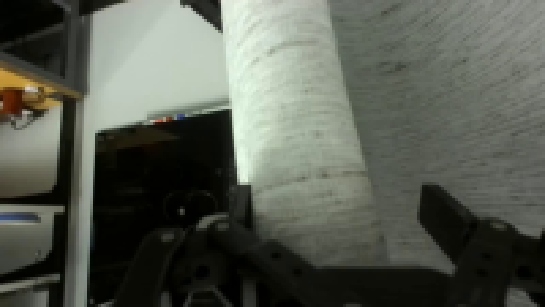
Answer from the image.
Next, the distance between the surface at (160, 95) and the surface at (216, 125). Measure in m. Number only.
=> 0.34
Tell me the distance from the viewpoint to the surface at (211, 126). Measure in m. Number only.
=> 1.60
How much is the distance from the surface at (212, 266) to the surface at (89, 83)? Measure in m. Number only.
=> 1.96
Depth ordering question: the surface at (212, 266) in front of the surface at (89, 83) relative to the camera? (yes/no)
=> Yes.
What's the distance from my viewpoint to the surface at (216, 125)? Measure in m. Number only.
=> 1.60
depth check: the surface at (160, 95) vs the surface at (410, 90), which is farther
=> surface at (160, 95)
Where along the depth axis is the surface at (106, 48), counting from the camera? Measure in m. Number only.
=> 1.73
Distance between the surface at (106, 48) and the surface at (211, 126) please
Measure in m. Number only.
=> 0.77
